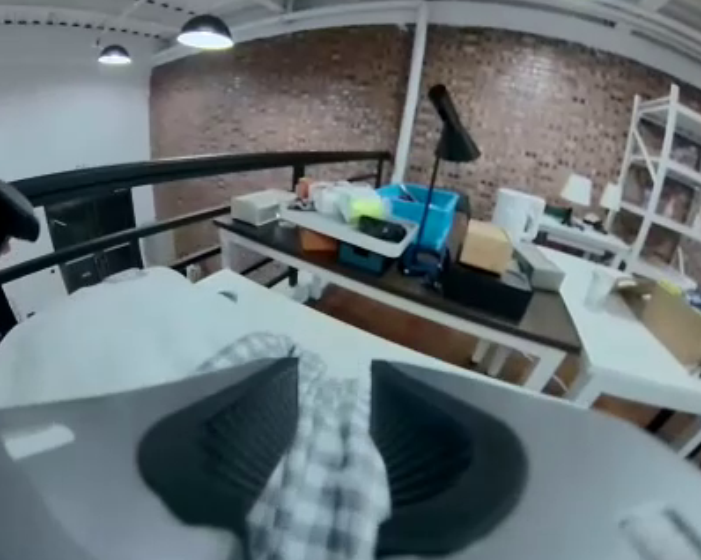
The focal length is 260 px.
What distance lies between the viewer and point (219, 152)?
148.00 inches

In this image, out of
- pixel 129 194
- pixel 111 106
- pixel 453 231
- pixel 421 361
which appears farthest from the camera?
pixel 129 194

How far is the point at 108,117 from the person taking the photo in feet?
11.276

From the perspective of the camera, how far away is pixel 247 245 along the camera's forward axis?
2.957 feet

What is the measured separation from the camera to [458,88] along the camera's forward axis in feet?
6.807

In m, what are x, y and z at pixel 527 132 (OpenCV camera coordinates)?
(1.680, -1.293, 1.993)

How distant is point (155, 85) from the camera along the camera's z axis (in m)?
3.924

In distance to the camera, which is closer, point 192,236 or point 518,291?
point 518,291

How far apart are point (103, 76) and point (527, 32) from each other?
22.212ft

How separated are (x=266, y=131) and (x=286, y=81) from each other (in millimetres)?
735

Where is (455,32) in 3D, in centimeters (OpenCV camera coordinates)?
(108.3, -233.9, 182.8)

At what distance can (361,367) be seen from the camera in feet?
1.417

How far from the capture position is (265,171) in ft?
11.464

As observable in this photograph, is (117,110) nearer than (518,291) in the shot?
No

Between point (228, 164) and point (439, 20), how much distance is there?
2620 mm

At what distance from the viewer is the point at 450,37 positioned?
187.1 centimetres

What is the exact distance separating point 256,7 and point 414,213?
420.5 cm

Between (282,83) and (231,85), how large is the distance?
3.513ft

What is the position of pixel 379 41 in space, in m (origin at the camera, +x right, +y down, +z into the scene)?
(0.358, -2.510, 2.145)

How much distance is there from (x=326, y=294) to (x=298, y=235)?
1092 mm

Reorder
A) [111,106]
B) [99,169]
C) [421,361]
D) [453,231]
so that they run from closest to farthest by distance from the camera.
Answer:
[421,361] → [99,169] → [453,231] → [111,106]

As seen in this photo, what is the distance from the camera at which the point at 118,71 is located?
10.218 ft

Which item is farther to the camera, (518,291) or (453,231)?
(453,231)
